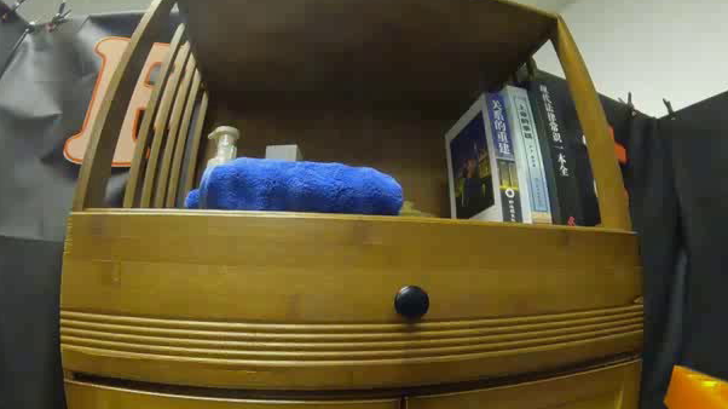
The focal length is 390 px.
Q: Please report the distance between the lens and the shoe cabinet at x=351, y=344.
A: Approximately 24.7 centimeters.
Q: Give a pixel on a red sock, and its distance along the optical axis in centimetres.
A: No red sock visible.
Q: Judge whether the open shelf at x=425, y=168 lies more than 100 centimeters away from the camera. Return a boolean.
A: False
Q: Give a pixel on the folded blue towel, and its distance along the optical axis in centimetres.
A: x=300, y=188, 31.5 centimeters
